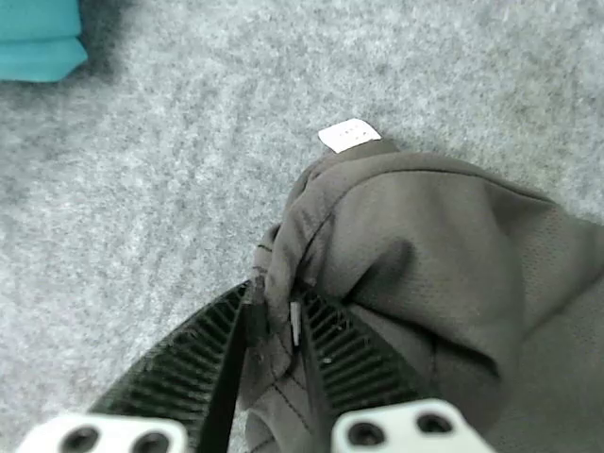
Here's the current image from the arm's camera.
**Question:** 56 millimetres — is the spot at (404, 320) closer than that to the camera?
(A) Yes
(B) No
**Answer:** B

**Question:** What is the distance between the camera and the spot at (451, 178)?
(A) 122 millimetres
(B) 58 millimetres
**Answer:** A

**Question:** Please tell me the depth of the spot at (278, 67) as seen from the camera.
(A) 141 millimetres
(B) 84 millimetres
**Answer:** A

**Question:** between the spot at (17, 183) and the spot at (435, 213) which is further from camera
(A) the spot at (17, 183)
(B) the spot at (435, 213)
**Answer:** A

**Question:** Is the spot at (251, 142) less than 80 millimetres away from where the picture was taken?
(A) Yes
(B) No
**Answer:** B

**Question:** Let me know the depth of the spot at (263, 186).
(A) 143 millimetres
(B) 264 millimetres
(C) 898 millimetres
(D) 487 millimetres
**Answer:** A

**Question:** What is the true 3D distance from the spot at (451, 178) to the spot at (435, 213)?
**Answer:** 12 millimetres

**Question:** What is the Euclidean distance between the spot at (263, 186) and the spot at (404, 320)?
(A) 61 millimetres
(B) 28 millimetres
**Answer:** A

